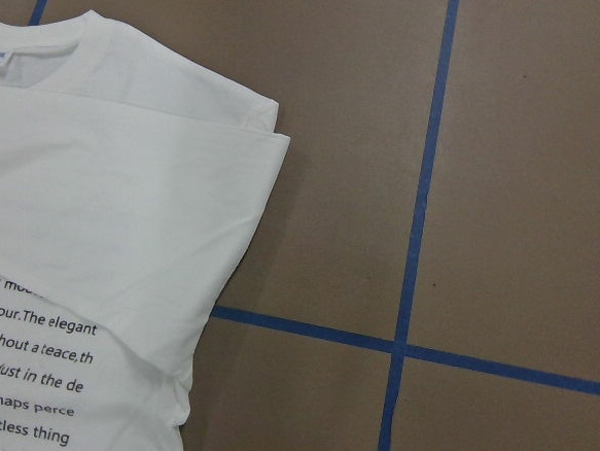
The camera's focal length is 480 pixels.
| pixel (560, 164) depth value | 42.0 cm |
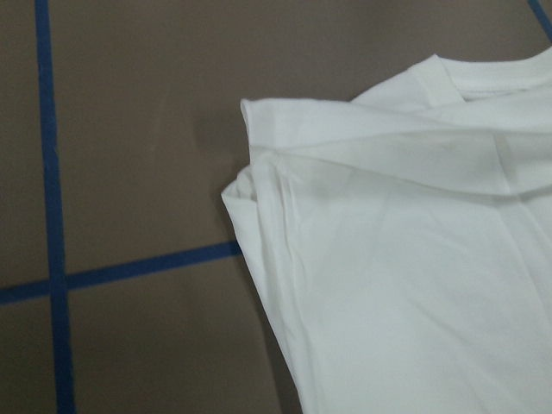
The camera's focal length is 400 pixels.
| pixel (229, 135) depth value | 26.7 cm |
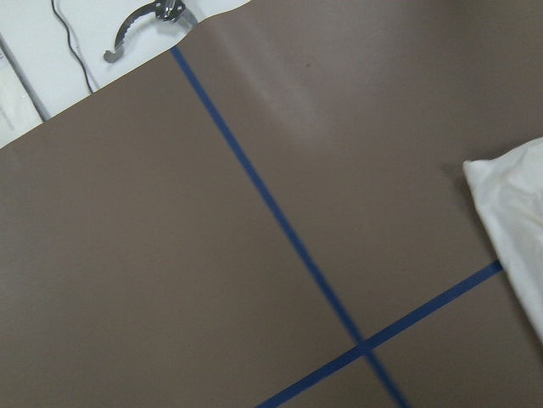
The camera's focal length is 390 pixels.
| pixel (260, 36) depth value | 42.3 cm |
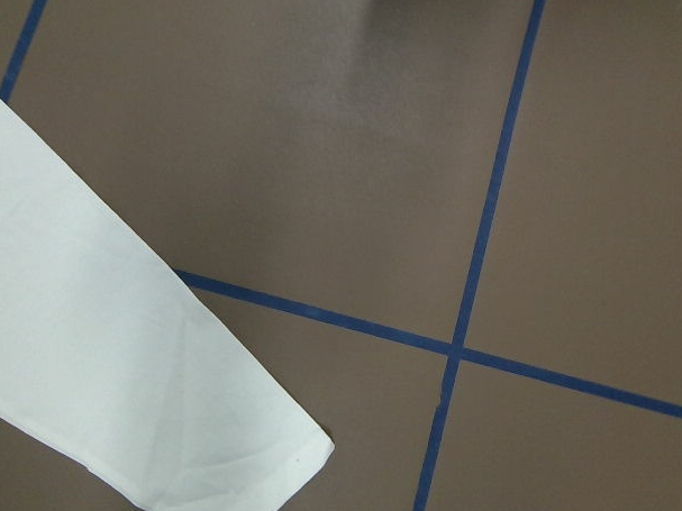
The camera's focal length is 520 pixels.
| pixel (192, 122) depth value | 41.7 cm |
